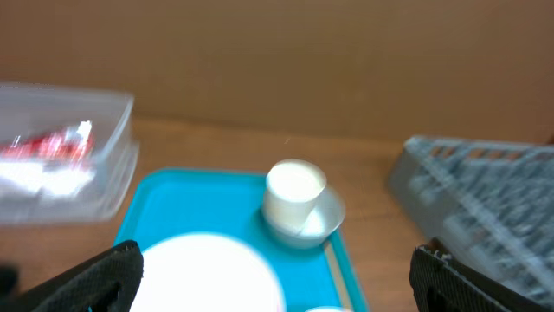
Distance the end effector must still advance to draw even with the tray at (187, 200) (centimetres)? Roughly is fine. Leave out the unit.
29
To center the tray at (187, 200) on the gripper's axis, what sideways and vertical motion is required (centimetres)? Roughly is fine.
14 left and 18 down
